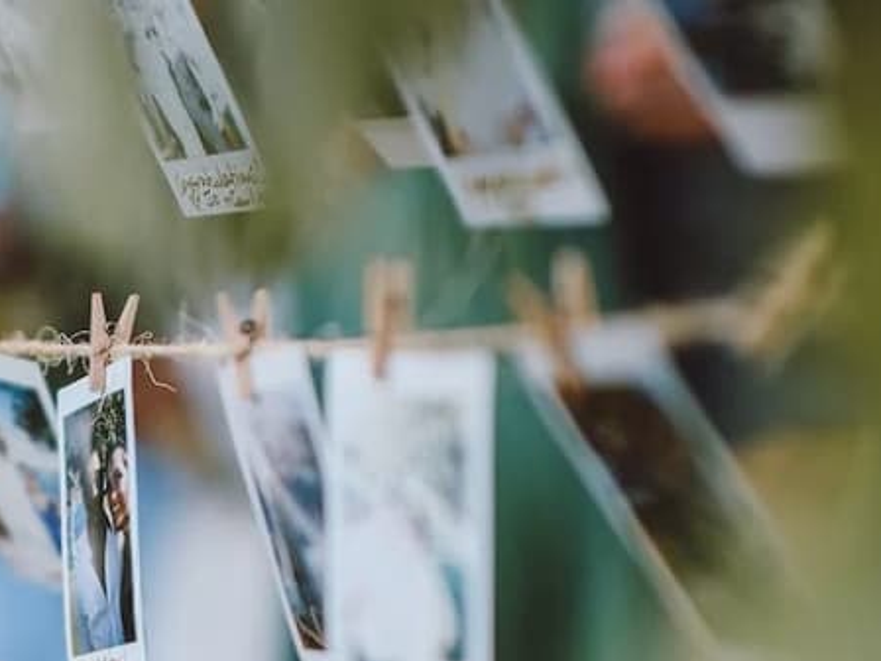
Input: The wooden clothespin near [793, 296] — depth in centimeters?
Output: 51.3 cm.
Input: From where the camera stands, is the photo of couple near [103, 541] or the hanging photograph near [411, 563] closer?
Output: The hanging photograph.
